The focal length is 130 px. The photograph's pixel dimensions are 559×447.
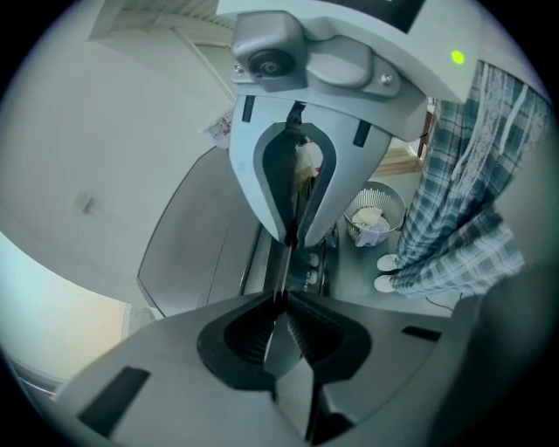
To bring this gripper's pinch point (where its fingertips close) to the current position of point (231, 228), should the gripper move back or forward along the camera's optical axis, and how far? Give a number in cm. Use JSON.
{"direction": "forward", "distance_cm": 6.0}

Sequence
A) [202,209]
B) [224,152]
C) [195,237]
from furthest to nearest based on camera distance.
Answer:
1. [224,152]
2. [202,209]
3. [195,237]

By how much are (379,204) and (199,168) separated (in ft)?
3.526

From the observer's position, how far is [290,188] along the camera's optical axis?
12.6cm

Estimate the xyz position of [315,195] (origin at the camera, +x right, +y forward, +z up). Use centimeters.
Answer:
(3.0, 10.3, 2.5)

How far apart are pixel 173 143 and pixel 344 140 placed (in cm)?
124.5

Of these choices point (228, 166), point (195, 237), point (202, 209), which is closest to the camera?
point (195, 237)

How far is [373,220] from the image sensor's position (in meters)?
0.827

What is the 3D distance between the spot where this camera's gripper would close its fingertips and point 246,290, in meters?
0.045

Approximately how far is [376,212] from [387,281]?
19.04 inches

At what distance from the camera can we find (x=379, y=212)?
82.3 cm

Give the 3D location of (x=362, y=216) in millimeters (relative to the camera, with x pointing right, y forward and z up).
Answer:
(621, 881, 71)

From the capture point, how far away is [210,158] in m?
0.424

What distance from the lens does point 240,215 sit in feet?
0.569

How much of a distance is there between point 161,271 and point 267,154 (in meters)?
0.318

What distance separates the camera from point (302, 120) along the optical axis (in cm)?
7.8

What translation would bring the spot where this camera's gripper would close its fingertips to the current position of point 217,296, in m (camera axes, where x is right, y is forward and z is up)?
(-0.076, 0.019, -0.025)

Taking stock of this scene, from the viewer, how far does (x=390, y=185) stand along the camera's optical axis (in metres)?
0.999

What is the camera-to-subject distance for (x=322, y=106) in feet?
0.219

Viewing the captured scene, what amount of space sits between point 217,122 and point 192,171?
11.11 inches

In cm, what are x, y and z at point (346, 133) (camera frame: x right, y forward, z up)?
(4.5, 7.2, 6.2)

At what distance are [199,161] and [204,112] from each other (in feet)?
3.533

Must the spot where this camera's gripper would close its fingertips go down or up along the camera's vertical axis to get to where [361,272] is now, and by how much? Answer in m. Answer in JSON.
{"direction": "down", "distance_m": 0.270}

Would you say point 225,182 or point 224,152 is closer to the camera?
point 225,182

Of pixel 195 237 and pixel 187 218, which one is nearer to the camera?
pixel 195 237

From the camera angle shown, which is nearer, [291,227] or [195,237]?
[291,227]

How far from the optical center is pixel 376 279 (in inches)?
28.18
